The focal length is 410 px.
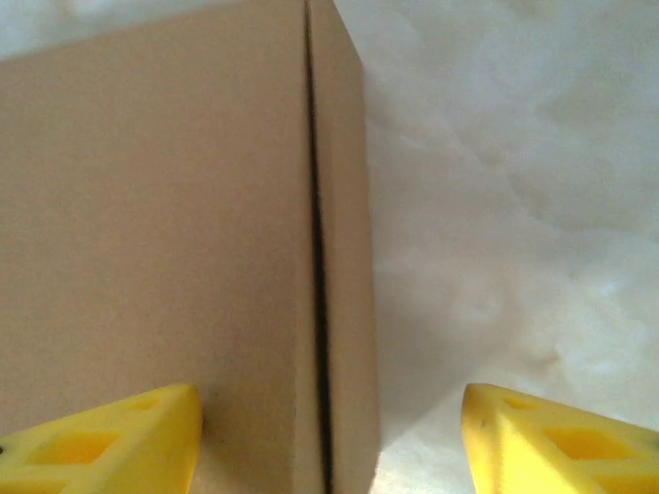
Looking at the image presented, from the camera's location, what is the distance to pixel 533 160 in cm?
13.7

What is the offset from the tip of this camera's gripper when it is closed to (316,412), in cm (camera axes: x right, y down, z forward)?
(-0.4, 0.5, 0.8)

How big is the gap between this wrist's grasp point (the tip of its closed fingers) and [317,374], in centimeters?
1.1

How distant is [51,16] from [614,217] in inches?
10.29

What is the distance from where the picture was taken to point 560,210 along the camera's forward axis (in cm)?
13.5

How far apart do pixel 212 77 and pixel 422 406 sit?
0.437 ft

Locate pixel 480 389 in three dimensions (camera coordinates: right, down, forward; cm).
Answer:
(3.2, 2.9, 8.6)

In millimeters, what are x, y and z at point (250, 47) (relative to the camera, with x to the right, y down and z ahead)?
(-22, -57, 112)

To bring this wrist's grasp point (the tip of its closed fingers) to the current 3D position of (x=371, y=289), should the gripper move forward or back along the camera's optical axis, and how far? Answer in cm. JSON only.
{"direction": "forward", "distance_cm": 5.9}

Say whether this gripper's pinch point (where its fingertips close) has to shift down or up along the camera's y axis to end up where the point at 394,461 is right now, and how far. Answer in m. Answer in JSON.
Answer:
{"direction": "down", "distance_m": 0.046}

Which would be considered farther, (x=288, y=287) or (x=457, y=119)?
(x=457, y=119)

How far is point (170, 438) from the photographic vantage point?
3.04 inches

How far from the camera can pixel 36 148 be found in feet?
0.440

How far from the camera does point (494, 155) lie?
0.141 meters

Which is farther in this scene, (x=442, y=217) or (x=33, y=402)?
(x=442, y=217)

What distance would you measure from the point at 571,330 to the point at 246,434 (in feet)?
0.364

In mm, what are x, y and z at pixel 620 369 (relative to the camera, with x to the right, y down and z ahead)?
(96, 39, 132)

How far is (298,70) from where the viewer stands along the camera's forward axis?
0.350ft

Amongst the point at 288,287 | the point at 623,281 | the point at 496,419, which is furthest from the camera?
the point at 623,281

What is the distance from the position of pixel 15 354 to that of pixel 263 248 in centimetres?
8.7

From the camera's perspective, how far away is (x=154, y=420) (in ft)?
0.238

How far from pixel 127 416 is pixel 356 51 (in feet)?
0.438

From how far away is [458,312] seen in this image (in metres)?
0.147

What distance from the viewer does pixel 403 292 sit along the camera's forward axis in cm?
15.3

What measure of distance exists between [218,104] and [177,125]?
0.014 metres

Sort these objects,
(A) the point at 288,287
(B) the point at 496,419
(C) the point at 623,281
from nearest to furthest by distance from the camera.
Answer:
(B) the point at 496,419 < (A) the point at 288,287 < (C) the point at 623,281
